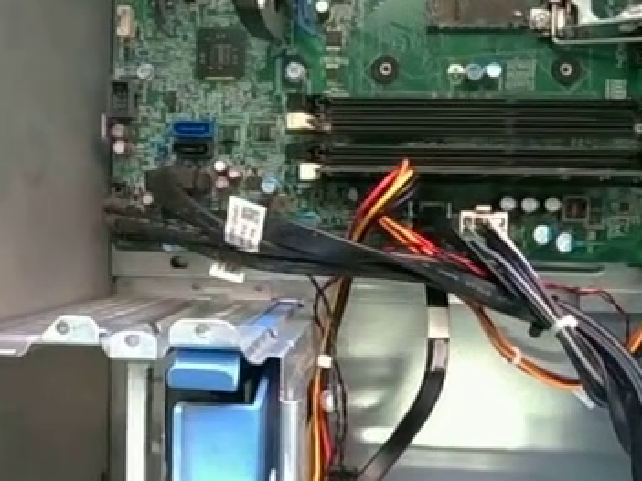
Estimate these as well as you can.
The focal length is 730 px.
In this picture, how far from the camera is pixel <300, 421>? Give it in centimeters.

19.1 cm

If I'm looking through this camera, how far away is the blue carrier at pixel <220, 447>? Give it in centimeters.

17.7 cm

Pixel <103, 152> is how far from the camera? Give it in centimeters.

31.4 cm

